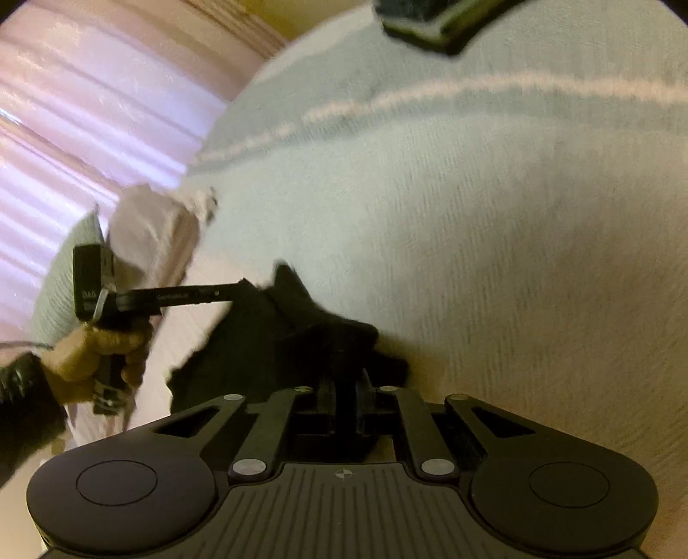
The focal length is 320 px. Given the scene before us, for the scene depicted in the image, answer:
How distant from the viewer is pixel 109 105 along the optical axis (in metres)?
1.01

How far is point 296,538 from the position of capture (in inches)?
1.59

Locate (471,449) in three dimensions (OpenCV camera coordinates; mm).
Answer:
(32, 36, 66)

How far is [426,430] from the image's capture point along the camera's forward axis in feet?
0.24

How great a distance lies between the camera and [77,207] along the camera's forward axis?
1.09 metres

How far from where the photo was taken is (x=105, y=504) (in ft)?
0.12

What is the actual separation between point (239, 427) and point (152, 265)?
559mm

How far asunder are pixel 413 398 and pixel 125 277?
632mm

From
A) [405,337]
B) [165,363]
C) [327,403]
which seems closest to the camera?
[327,403]

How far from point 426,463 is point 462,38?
0.45 metres

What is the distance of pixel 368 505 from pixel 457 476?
0.02 m

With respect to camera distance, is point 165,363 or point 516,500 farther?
point 165,363

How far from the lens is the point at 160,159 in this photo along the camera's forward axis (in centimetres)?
128.9

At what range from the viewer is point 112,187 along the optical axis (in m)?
1.18

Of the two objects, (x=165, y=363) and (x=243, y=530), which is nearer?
(x=243, y=530)

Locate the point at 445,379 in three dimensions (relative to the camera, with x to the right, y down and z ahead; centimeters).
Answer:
(6.3, 4.7, 17.6)

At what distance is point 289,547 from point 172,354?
499 millimetres

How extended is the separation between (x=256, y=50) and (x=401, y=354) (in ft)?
6.16

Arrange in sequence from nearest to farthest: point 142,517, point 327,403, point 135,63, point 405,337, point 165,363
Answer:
point 142,517 < point 327,403 < point 405,337 < point 165,363 < point 135,63

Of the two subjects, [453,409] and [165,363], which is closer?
[453,409]

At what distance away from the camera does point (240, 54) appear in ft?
4.27

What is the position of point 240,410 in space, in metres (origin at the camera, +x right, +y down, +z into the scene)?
(-0.027, 0.031, 0.082)

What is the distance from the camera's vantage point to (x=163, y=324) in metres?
0.54
